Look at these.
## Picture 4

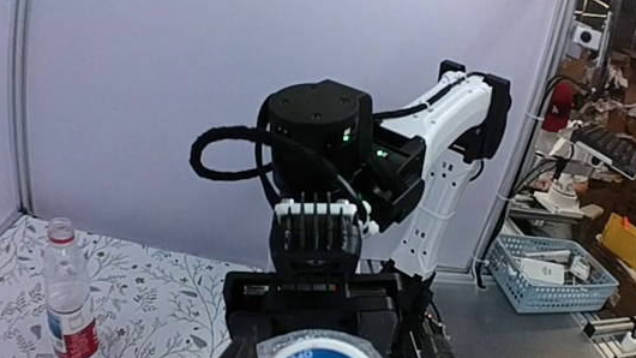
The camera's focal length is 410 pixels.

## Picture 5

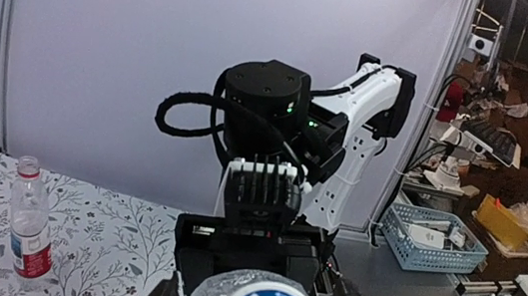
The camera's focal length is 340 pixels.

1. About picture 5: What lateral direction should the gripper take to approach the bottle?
left
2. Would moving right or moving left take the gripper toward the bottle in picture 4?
left
